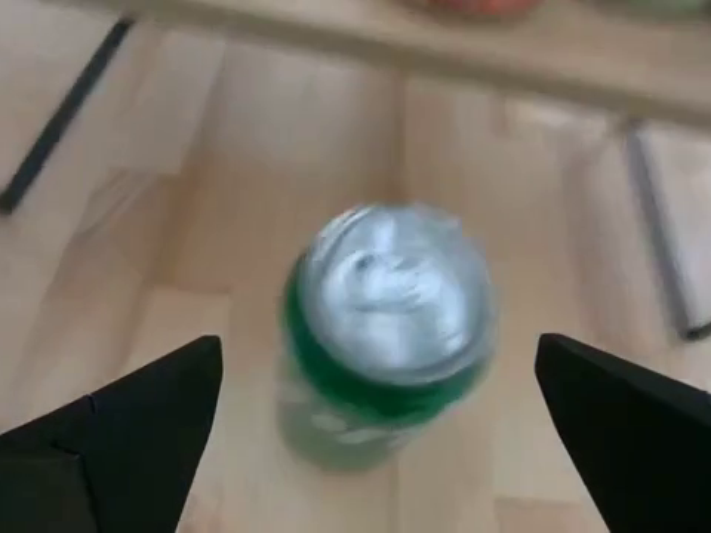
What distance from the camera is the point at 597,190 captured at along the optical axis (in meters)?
0.34

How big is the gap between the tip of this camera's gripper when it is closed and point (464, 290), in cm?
4.3

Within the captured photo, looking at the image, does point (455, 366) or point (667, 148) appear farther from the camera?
point (667, 148)

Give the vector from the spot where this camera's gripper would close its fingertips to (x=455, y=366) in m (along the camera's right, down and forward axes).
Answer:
(0.021, 0.009, 0.025)

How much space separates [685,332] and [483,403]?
0.14 m

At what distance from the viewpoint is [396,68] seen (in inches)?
6.44

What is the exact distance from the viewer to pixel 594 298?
0.30m

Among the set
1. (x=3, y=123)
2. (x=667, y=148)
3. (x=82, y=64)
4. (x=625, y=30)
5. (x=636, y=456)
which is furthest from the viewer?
(x=667, y=148)

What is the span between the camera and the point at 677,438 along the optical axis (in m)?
0.07

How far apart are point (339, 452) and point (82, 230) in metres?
0.18

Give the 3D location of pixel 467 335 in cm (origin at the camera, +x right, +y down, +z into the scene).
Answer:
(3.2, 2.0, 13.8)

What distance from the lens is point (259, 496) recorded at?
0.21 m

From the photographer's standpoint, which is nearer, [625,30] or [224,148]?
[625,30]

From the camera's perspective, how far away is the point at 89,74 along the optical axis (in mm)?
322

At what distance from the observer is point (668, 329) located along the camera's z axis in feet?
0.96

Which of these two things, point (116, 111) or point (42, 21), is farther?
point (42, 21)

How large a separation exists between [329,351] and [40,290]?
192 mm

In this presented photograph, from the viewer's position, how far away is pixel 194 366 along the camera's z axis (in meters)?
0.09

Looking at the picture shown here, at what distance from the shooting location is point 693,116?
0.17 meters

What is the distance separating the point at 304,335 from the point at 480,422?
148mm

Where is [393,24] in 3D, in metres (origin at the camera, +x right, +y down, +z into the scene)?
(0.013, -0.082, 0.161)

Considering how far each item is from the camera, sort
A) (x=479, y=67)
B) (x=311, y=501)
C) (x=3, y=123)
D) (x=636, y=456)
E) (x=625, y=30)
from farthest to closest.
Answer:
(x=3, y=123)
(x=311, y=501)
(x=625, y=30)
(x=479, y=67)
(x=636, y=456)

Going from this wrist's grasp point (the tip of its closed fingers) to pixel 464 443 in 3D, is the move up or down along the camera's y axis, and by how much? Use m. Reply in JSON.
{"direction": "down", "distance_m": 0.069}

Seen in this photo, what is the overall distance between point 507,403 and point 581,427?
0.559ft

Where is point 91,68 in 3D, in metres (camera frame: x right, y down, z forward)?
(-0.185, -0.138, 0.326)

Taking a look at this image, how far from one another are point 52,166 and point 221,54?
0.15 metres

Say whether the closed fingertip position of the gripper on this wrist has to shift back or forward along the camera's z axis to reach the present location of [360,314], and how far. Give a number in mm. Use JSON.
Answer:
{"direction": "forward", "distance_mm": 23}
